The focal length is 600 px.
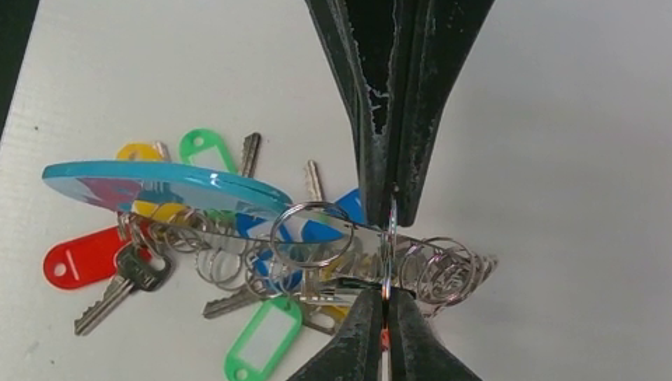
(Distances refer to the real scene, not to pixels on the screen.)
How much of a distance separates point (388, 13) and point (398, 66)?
0.01 metres

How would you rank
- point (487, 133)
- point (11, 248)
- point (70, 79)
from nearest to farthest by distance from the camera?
point (11, 248), point (70, 79), point (487, 133)

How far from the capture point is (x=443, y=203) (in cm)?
34.1

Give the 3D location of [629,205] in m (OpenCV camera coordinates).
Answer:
(0.187, 0.009, 0.368)

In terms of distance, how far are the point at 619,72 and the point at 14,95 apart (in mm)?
354

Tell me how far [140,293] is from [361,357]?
0.722 feet

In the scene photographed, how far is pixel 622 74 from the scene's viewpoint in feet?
1.29

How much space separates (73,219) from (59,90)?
65 mm

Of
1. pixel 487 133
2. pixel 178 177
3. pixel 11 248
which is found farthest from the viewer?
pixel 487 133

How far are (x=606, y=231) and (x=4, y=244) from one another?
1.073ft

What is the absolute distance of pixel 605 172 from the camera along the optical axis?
37.0cm

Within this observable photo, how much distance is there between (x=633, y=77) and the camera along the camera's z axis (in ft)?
1.29

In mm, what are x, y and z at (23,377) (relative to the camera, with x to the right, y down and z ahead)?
(-138, 83, 274)

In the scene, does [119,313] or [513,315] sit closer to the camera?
[119,313]

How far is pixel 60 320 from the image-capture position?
11.16 inches

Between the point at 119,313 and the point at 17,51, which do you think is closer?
the point at 119,313

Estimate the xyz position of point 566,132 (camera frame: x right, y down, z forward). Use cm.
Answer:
(14.5, -3.7, 37.1)

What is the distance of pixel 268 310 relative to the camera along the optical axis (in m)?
0.30

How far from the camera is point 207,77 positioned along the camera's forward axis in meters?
0.33

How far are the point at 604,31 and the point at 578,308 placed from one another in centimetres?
18.9

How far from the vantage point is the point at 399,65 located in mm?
132

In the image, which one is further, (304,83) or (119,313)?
(304,83)

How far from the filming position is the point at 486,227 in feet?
1.12
